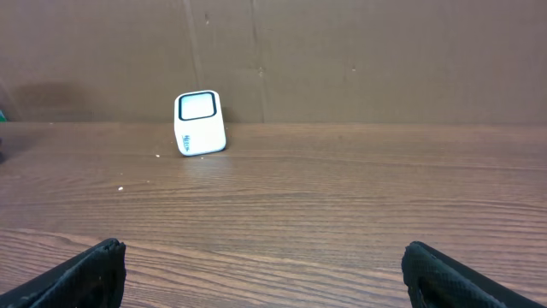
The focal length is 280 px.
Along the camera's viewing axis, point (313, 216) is 35.7 cm out.
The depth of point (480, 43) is 48.2 cm.
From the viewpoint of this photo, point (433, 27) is 48.6 cm away.
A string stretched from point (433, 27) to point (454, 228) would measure 35.9 cm.
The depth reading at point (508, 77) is 49.8 cm.
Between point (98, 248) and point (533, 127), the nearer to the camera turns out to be point (98, 248).
